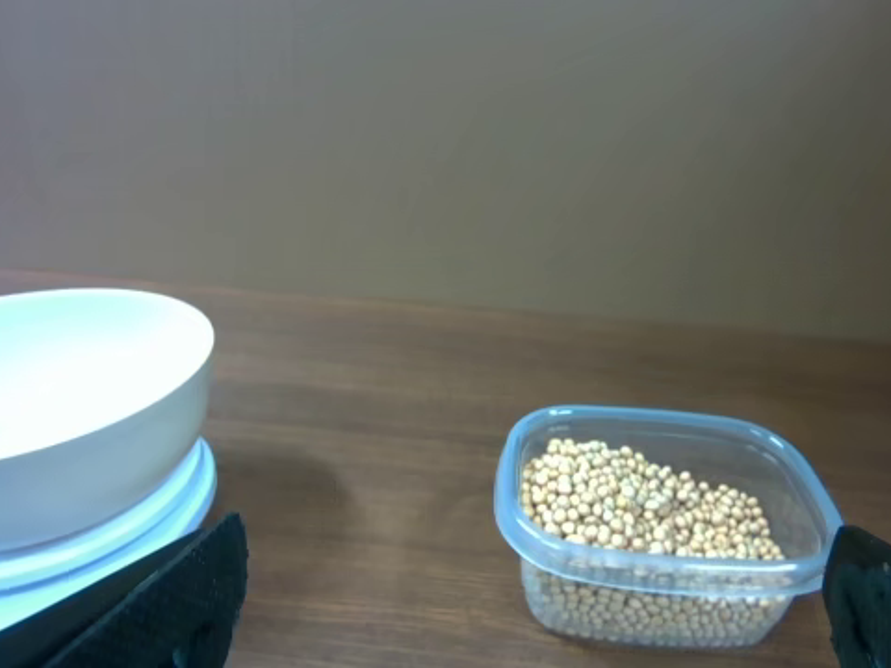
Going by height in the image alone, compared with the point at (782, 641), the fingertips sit higher.
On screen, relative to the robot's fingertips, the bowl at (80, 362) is higher.
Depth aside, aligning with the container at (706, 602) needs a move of 2.8in right and 5.6in down.
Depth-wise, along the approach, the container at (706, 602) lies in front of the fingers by 4.6in.
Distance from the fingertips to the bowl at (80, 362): 14.7in.
